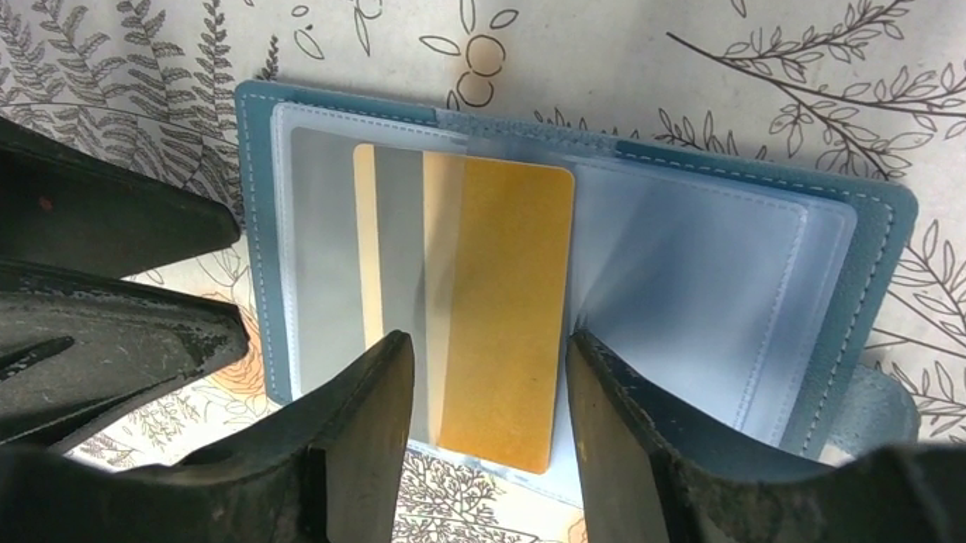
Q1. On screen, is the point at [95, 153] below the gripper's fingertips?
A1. no

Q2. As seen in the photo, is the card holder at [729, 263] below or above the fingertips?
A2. above

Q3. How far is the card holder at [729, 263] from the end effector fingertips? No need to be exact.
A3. 6cm

